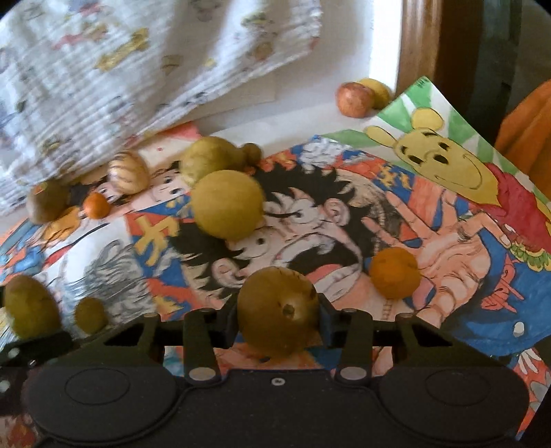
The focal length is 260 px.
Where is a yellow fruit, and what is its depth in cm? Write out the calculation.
Position in the image: (226, 203)
Edge pixels: (225, 239), (228, 170)
Size in the image = √((228 - 225)² + (239 - 170)²) = 69 px
Actual size ≈ 5.4 cm
Distance from the camera = focal length · actual size / size in the image = 260 · 5.4 / 69 = 20.3 cm
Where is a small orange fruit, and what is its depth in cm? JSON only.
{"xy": [96, 206], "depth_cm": 23.5}
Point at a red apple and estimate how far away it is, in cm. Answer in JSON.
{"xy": [354, 98], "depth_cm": 35.8}
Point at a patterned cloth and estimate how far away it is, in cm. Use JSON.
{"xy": [94, 77], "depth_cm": 19.6}
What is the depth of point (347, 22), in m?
0.325
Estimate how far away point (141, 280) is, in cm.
18.8
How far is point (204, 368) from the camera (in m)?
0.058
